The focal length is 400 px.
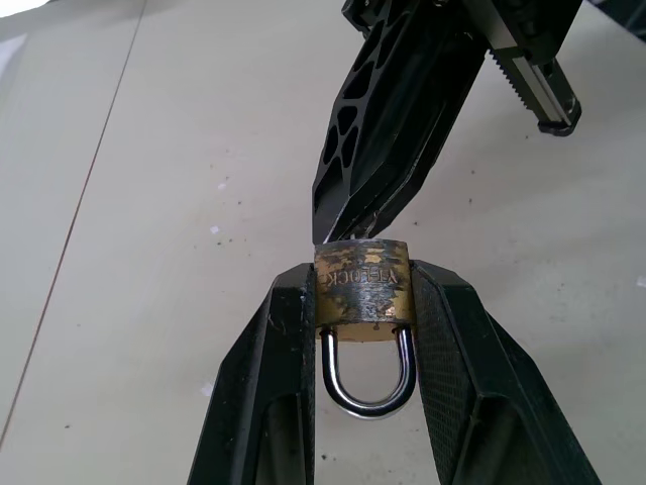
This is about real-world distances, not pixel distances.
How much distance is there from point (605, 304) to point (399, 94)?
12.8 centimetres

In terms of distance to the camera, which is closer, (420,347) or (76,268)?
(420,347)

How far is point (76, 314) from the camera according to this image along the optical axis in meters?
0.216

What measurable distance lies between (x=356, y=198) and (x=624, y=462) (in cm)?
12.7

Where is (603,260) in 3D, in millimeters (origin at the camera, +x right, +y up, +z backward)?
(122, -7, -172)

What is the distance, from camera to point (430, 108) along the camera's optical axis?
0.106 meters

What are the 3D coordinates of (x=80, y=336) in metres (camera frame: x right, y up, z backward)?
(-0.127, -0.049, -0.207)

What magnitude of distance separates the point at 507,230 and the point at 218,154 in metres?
0.187

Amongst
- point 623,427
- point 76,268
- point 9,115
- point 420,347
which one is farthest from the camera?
point 9,115

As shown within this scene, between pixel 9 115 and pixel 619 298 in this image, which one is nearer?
pixel 619 298

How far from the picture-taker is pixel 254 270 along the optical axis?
0.207 meters

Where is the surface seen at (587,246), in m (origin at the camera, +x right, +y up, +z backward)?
(0.119, -0.001, -0.177)

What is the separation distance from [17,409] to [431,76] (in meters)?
0.232

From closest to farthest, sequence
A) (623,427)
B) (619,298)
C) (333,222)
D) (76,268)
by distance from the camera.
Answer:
(333,222) → (623,427) → (619,298) → (76,268)

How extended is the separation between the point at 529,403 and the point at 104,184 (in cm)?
29.7

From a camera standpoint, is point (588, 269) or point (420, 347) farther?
point (588, 269)

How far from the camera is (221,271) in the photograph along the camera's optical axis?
0.211 m

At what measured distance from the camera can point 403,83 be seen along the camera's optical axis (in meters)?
0.104

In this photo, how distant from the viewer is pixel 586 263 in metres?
0.173

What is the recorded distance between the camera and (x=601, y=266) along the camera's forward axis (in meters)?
0.170

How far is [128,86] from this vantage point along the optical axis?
1.179 ft

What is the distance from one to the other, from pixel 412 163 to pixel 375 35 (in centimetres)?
4.2

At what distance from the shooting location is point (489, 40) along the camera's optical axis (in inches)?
4.06
